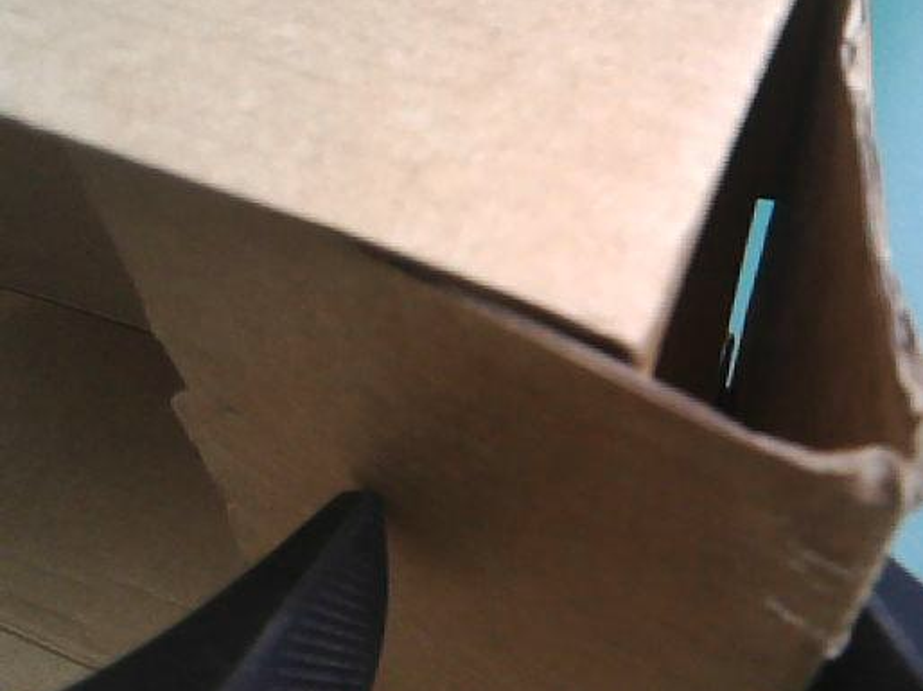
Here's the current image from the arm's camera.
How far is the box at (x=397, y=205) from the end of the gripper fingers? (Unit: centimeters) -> 6 centimeters
